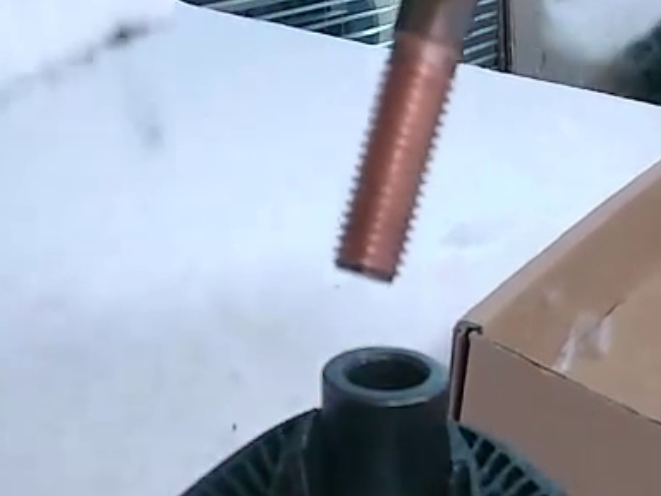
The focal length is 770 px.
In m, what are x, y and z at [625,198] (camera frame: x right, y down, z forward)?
(0.099, -0.017, 0.255)

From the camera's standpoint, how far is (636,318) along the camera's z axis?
26.9cm

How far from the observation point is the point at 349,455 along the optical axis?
117 mm

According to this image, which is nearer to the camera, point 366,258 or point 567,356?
point 366,258

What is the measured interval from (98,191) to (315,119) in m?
0.138

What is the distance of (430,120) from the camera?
4.04 inches

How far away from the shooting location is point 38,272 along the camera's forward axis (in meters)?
0.316

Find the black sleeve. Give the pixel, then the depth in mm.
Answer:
(387,493), 116 mm

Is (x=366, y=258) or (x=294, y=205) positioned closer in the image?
(x=366, y=258)

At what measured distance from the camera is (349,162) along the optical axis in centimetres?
40.9

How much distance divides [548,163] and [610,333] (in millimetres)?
162

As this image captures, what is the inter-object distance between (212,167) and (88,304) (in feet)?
0.434

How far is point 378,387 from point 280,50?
0.482m

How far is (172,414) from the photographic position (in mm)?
238

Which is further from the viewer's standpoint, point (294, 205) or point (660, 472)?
point (294, 205)

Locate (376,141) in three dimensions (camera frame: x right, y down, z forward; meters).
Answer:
(0.006, -0.014, 0.103)

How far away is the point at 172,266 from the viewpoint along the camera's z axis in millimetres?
316

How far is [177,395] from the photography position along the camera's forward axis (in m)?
0.245
